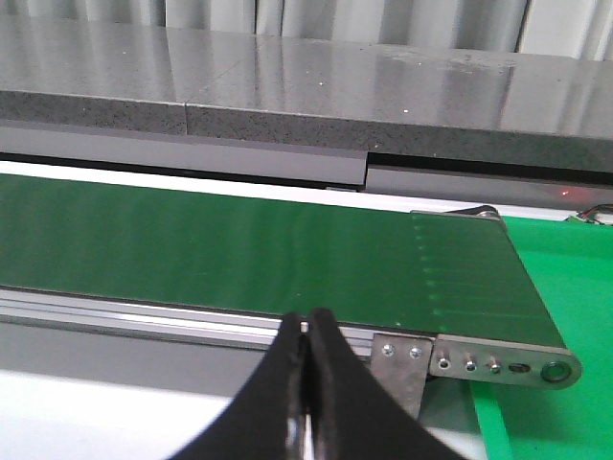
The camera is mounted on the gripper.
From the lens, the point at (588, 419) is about 30.9 centimeters away.
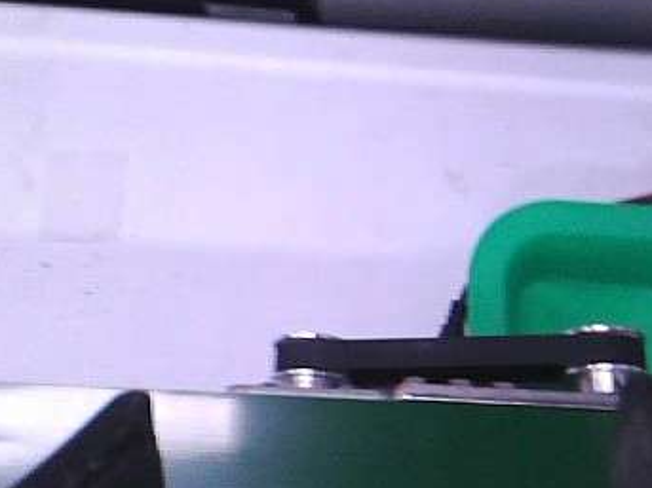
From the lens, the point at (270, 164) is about 38.7 centimeters away.
